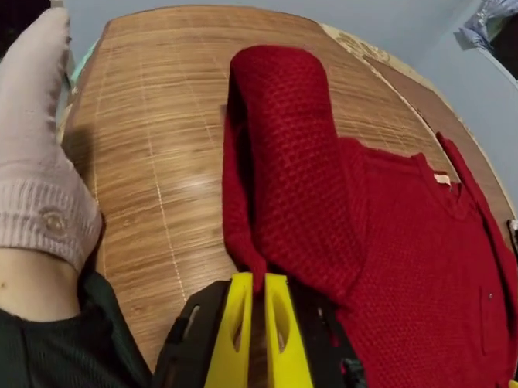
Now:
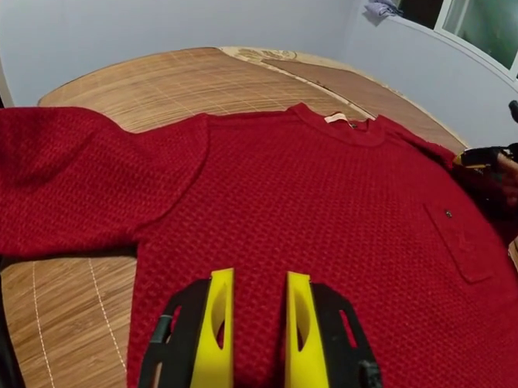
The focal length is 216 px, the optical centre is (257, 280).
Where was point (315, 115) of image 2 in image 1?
[430, 172]
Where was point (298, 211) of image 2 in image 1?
[419, 288]
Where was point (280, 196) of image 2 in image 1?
[412, 271]
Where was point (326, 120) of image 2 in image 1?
[436, 178]
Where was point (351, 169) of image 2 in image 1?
[448, 247]
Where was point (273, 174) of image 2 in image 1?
[409, 245]
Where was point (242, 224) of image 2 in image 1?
[391, 295]
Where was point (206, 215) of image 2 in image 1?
[372, 281]
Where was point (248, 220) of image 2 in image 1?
[394, 292]
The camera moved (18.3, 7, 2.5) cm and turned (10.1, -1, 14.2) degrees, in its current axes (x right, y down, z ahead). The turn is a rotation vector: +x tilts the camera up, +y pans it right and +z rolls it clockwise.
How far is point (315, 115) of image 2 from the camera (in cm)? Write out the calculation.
Match in image 1: (430, 172)
Lens distortion: too large to triangulate
Depth ≈ 32.3 cm
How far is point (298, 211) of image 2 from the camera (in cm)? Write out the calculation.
Match in image 1: (419, 288)
Lens distortion: too large to triangulate
Depth ≈ 21.5 cm
